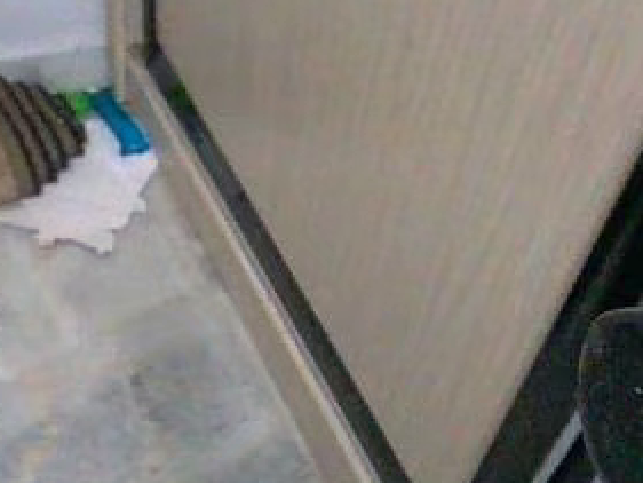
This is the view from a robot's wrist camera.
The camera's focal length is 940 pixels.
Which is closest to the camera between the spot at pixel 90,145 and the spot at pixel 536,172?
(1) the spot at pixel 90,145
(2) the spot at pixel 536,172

(2)

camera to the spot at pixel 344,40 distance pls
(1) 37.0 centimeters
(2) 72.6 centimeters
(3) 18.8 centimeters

(2)

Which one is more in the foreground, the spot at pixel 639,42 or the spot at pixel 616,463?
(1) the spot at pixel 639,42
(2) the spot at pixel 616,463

(2)

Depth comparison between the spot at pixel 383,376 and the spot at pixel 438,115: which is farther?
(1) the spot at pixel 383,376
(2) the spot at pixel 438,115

(1)

